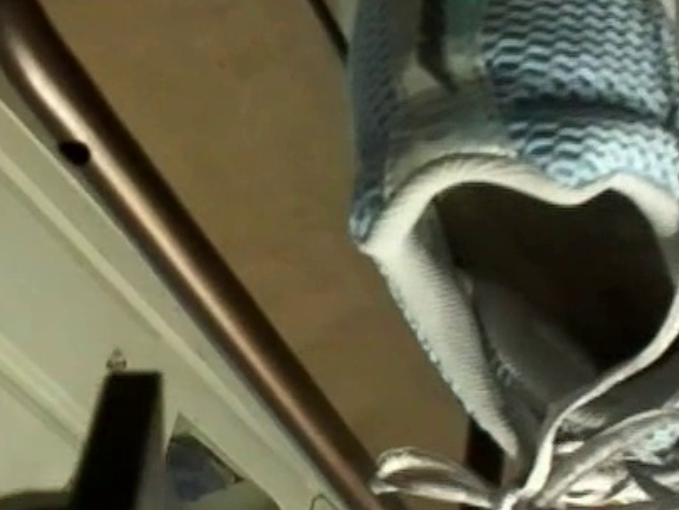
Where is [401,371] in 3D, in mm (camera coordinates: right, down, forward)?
(117, 226, 2386)

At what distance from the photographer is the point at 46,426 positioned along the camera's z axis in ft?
6.275

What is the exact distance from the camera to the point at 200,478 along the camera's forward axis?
97.60 inches

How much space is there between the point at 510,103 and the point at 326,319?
2064mm

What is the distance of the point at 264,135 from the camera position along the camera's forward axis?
76.95 inches

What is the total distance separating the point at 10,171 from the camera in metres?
1.970

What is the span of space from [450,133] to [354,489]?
12.5 cm

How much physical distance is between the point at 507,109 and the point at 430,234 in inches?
1.72

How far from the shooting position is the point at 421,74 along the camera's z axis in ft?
0.808

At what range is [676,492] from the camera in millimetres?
275

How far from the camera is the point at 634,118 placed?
24.0 cm

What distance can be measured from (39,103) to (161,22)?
161.5 centimetres

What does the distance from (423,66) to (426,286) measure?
0.171ft

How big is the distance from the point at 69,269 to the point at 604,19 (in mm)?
1867

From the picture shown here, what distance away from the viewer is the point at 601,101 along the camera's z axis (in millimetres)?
239

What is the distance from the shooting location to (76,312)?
2035 millimetres

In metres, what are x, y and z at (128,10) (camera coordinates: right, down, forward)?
(-0.310, -0.356, 1.791)

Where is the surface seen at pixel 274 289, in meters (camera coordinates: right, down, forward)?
(-0.122, 0.063, 2.245)
